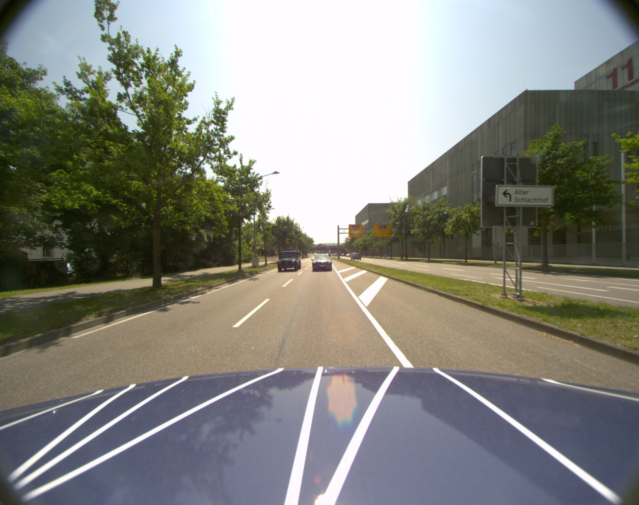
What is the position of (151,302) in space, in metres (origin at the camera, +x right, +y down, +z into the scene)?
(-5.61, 1.57, 7.46)

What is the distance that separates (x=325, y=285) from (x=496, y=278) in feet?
33.9

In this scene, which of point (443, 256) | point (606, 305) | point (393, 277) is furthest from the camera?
point (443, 256)

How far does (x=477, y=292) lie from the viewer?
7.83 metres

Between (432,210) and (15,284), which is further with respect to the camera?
(432,210)

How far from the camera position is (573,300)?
23.7 ft

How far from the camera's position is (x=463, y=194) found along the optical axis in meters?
40.5

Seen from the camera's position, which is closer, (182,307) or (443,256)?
(182,307)

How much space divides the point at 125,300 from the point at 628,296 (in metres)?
18.0

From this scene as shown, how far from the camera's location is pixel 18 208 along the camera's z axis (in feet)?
35.4

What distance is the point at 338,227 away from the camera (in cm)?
5210

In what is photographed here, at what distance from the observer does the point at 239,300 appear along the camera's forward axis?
8.27 metres

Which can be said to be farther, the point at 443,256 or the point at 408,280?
the point at 443,256

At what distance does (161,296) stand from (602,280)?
21867mm

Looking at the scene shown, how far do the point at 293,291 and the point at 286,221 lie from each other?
30546 millimetres

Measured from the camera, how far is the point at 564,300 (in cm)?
717

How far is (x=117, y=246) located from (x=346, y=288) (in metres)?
15.0

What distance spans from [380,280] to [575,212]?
1894 centimetres

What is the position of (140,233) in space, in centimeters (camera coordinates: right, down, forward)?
(-1381, -167, 1718)

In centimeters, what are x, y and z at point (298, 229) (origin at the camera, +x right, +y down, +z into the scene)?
(-497, -562, 4944)

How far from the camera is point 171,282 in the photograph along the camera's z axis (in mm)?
13258

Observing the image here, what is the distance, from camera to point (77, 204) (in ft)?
29.8

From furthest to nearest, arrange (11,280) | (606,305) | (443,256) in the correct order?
(443,256)
(11,280)
(606,305)
